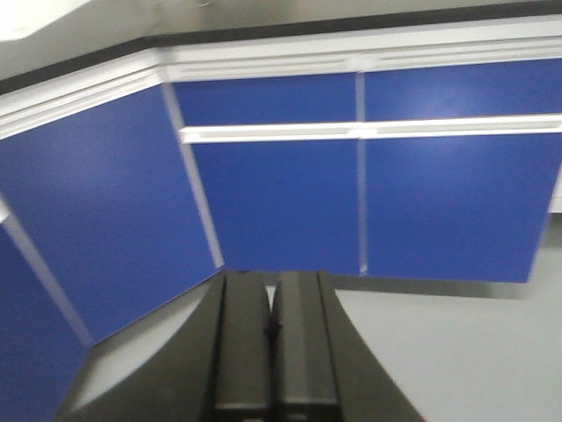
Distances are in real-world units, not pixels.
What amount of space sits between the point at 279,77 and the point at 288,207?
0.326 metres

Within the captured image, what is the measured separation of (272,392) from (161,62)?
2.881ft

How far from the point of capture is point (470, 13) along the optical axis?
70.0 cm

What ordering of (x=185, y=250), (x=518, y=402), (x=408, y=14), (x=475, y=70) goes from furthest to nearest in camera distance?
1. (x=185, y=250)
2. (x=518, y=402)
3. (x=475, y=70)
4. (x=408, y=14)

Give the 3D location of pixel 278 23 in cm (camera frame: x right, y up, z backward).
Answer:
(-0.4, 32.8, -75.8)

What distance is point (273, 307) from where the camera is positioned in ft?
0.335

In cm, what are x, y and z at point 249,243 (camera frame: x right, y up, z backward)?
(-8.0, -8.7, -115.4)

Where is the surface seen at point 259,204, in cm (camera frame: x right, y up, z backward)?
(-5.0, 1.4, -105.9)

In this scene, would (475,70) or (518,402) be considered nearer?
(475,70)

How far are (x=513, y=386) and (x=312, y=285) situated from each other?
3.455 feet

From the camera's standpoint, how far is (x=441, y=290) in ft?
3.863

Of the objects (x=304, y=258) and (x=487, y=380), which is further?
(x=304, y=258)

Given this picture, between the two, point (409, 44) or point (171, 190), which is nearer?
point (409, 44)

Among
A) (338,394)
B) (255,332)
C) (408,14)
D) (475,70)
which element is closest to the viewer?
(338,394)

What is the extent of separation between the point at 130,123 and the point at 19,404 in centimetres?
56.9

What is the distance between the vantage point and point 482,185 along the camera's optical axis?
92.7 centimetres

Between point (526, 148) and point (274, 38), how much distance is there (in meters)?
0.526

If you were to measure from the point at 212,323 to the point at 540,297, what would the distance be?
123.8cm

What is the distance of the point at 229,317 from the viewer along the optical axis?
0.098 metres

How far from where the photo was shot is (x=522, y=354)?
1.020m

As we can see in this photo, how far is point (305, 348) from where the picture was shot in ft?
0.277

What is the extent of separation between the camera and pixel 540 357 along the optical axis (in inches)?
39.73

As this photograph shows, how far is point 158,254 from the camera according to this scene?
3.514 feet
